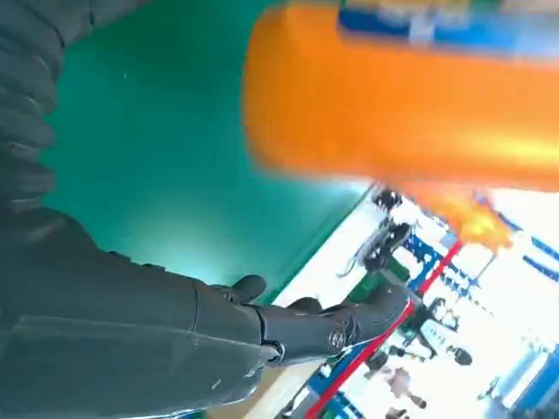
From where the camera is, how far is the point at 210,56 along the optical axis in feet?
0.955

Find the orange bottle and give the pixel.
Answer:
(465, 106)

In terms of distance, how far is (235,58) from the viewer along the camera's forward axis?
1.015 ft

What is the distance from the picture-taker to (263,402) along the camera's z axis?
0.722 meters

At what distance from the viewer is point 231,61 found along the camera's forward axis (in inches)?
12.14
